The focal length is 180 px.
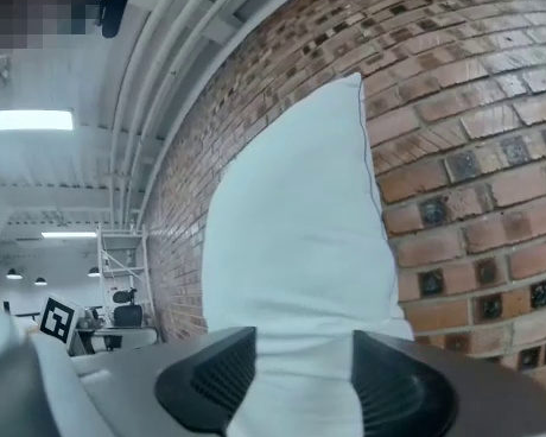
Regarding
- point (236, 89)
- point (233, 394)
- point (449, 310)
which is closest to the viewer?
point (233, 394)

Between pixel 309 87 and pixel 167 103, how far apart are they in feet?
5.829

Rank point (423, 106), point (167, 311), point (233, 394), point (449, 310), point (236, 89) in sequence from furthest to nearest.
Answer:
point (167, 311), point (236, 89), point (423, 106), point (449, 310), point (233, 394)

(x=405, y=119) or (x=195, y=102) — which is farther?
(x=195, y=102)

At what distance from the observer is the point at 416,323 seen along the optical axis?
0.220 metres

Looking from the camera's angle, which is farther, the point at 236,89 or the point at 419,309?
the point at 236,89

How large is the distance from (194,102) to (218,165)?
2.815 feet

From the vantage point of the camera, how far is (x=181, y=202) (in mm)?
1118

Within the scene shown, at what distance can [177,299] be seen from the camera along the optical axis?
3.857 feet

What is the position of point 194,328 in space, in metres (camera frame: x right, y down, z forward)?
(-0.506, 0.648, 0.952)

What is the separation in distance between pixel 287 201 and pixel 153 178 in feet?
8.184

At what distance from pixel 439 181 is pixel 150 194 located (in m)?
2.777

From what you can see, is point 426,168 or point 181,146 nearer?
point 426,168

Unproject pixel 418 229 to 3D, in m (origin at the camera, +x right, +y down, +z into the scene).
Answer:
(0.244, 0.013, 0.243)

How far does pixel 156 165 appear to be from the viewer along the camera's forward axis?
205.7 cm

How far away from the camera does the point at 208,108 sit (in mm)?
974

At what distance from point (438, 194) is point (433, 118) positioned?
0.146 meters

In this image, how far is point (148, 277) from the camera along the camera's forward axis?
2041 mm

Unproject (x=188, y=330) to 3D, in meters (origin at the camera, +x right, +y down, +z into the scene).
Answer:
(-0.602, 0.730, 1.041)

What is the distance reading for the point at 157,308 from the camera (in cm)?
188.4

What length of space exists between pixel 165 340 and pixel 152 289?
65.6 cm

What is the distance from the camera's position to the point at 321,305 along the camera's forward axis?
0.457 ft

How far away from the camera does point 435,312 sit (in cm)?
20.0
